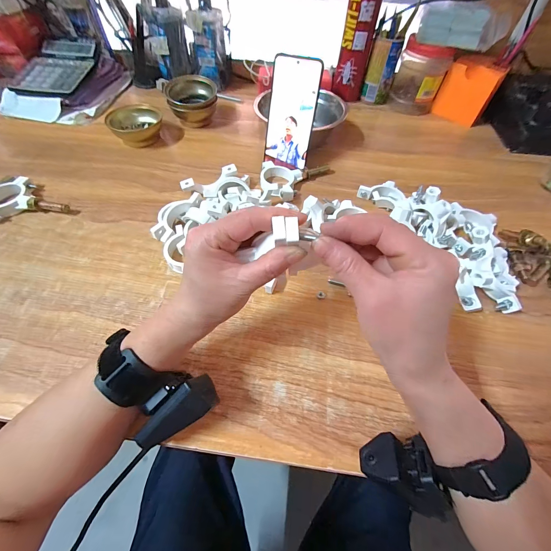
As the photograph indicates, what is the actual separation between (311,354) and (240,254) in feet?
0.499

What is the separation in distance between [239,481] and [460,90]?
1.158m

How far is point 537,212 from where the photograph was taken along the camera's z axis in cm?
46.2

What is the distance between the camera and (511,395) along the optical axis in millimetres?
282

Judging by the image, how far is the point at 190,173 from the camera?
47.4 centimetres

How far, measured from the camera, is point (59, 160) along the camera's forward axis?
48.5cm

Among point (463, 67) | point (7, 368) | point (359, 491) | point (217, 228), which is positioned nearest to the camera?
point (217, 228)

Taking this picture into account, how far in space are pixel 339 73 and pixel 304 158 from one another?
307 mm

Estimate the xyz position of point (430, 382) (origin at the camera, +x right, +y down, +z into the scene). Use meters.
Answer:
(0.094, 0.065, 0.166)

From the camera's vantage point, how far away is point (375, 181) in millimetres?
478

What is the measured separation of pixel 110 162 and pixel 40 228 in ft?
0.564

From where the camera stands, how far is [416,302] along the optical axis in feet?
0.501

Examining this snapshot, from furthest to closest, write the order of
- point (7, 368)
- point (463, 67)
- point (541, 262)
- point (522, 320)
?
point (463, 67)
point (541, 262)
point (522, 320)
point (7, 368)

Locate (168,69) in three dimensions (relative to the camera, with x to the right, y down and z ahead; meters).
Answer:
(-0.247, -0.476, 0.632)

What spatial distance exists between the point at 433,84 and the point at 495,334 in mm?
546

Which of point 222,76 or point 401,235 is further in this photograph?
point 222,76

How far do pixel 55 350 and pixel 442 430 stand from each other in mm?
367

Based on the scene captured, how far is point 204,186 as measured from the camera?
43.7 centimetres

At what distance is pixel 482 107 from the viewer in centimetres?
57.3

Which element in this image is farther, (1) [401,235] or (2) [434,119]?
(2) [434,119]

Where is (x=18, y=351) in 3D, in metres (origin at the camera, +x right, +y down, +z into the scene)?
(-0.276, 0.081, 0.294)

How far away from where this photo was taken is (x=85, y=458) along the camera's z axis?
21.5 centimetres

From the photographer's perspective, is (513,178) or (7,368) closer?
(7,368)
